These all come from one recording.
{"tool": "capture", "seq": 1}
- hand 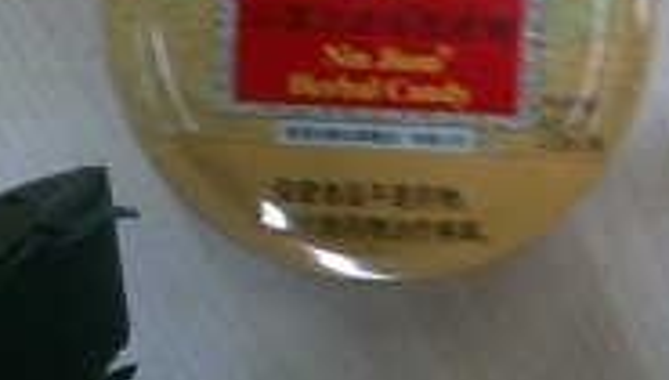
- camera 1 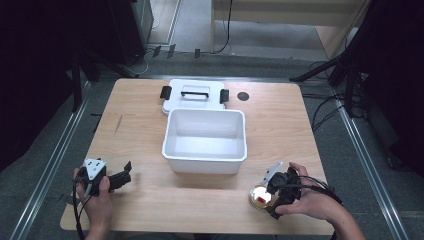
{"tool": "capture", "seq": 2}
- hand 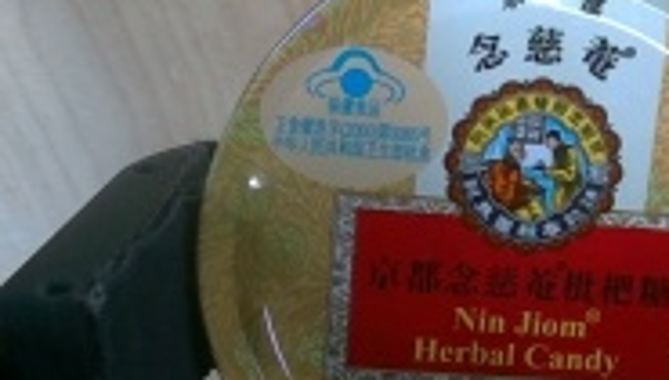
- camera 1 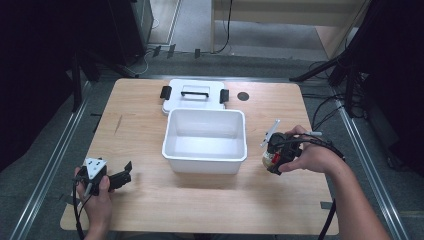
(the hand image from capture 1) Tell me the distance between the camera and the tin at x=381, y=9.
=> ~9.6 centimetres
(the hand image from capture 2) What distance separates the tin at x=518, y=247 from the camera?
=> ~7.1 centimetres
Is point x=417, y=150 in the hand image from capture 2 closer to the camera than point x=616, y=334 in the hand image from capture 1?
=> yes
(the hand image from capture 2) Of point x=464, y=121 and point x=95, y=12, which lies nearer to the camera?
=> point x=464, y=121
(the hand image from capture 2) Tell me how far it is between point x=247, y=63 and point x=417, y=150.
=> ~10.2 centimetres
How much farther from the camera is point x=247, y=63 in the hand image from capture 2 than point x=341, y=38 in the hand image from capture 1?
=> 6.9 centimetres
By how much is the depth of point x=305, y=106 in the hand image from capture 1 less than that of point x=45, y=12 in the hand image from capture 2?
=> 6.7 centimetres
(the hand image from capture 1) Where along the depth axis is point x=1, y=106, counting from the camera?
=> ~12.6 centimetres
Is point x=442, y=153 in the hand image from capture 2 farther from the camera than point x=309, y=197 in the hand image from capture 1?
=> no
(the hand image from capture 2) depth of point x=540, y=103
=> ~6.8 centimetres
